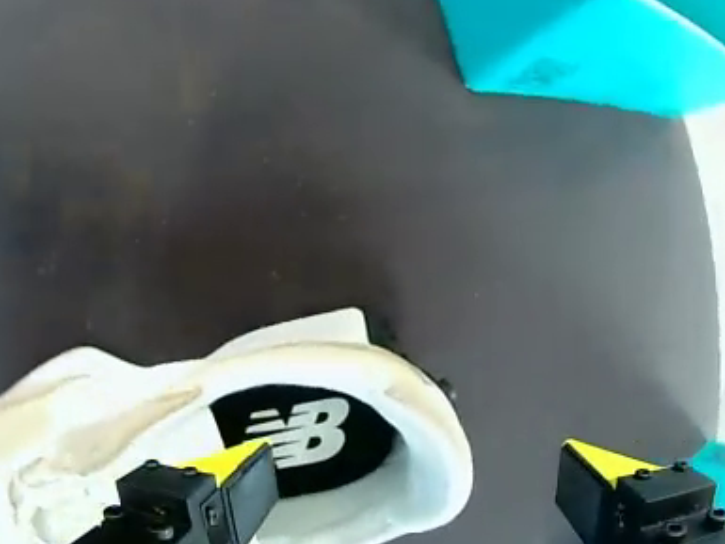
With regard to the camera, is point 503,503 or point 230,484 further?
point 503,503

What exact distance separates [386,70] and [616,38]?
5.72 inches

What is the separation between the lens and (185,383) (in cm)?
11.5

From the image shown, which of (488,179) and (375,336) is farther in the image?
(488,179)

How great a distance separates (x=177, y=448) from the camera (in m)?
0.108

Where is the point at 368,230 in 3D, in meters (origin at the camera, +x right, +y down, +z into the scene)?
(0.003, -0.024, 0.226)

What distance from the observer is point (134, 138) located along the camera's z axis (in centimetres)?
19.2

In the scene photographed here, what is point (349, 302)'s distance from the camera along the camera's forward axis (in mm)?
220

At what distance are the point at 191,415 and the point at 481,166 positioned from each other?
0.223 m

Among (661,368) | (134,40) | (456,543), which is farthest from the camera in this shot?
(661,368)

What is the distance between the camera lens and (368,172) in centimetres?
22.8

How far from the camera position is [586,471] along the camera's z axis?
0.251 ft

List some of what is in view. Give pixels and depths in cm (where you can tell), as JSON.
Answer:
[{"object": "insole", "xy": [294, 435], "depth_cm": 16.4}, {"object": "shoe", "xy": [53, 435]}]

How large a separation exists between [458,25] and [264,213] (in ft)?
0.604

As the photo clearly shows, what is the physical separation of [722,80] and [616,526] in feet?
1.168

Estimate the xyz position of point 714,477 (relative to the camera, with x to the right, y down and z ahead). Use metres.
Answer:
(0.380, 0.222, 0.261)

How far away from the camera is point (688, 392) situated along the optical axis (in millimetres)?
311

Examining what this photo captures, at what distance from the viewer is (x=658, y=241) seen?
301mm
